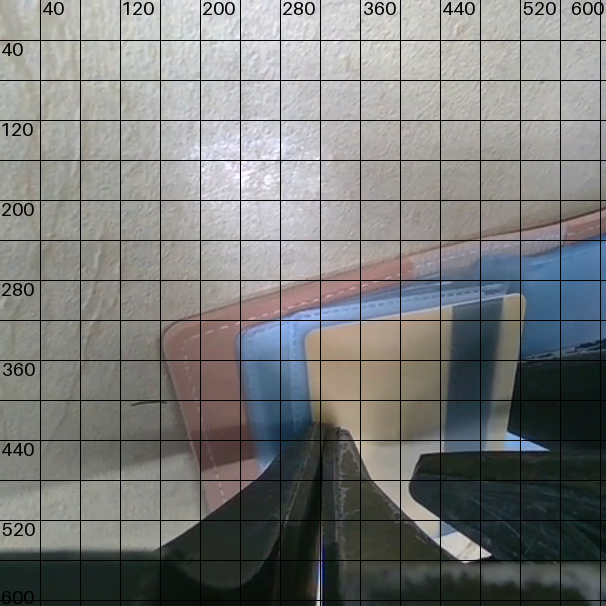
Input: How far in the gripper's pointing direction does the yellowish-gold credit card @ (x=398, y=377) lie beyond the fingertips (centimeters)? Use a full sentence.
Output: Along the gripper's pointing direction, the yellowish-gold credit card @ (x=398, y=377) lies ahead of the fingertips by 1.1 cm.
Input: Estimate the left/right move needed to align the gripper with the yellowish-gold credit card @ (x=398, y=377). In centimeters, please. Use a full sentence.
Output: The lateral offset of the yellowish-gold credit card @ (x=398, y=377) from the gripper fingertips is 1.8 cm right.
